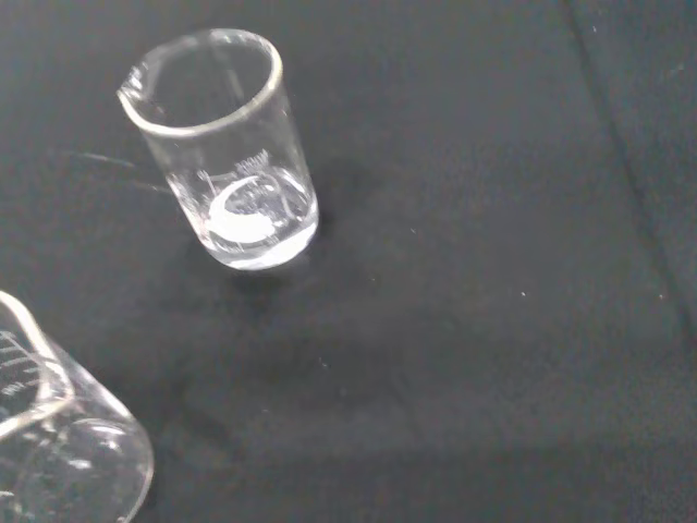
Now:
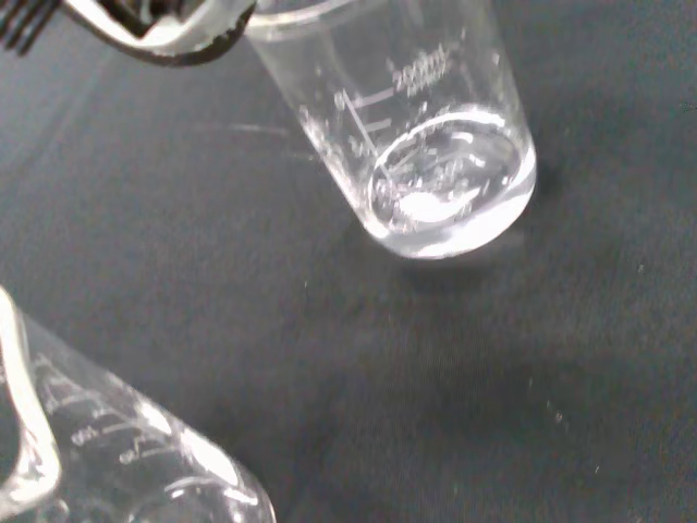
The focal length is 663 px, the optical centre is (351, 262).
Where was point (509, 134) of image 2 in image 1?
[301, 190]
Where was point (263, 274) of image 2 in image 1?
[122, 276]
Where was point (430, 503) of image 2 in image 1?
[251, 420]
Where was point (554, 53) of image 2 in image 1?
[331, 131]
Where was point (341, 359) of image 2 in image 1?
[189, 337]
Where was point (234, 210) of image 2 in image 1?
[92, 225]
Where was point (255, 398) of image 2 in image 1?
[125, 365]
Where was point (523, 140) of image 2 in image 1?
[310, 195]
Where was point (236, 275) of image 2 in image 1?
[100, 277]
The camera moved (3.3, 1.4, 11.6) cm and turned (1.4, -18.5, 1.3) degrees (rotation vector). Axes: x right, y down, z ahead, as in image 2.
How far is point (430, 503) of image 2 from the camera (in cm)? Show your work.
In image 1: (251, 420)
Lens distortion: small
Without the rotation = (251, 420) rotated by (-1.4, 18.5, -1.3) degrees = (471, 438)
Parallax in y = 438 - 503 = -65 px
Pixels from centre = 438 - 262 = 176 px
Depth = (focal length × move down - pixels from centre × move ahead) / parallax = (663 × 1.4 - 176 × 11.6) / (-65) = (928.2 - 2041.6) / (-65) = -1113.4 / (-65) = 17.1 cm
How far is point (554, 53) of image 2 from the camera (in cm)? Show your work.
In image 1: (331, 131)
Lens distortion: small
Without the rotation = (331, 131) rotated by (-1.4, 18.5, -1.3) degrees = (547, 141)
Parallax in y = 141 - 53 = 88 px
Pixels from centre = 141 - 262 = -121 px
Depth = (focal length × move down - pixels from centre × move ahead) / parallax = (663 × 1.4 - (-121) × 11.6) / 88 = (928.2 - (-1403.6)) / 88 = 2331.8 / 88 = 26.5 cm
